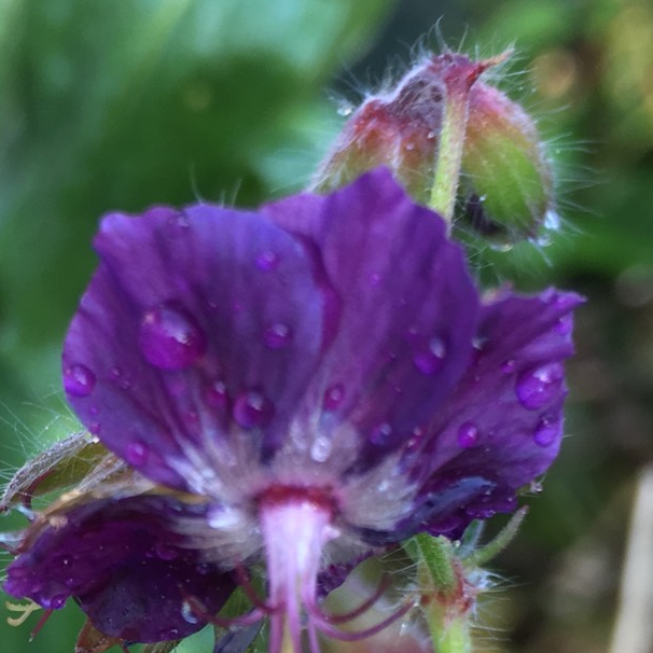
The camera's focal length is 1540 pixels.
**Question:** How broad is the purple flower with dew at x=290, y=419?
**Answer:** 2.3 centimeters.

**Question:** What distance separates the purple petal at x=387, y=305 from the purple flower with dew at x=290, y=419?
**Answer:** 0.6 centimeters.

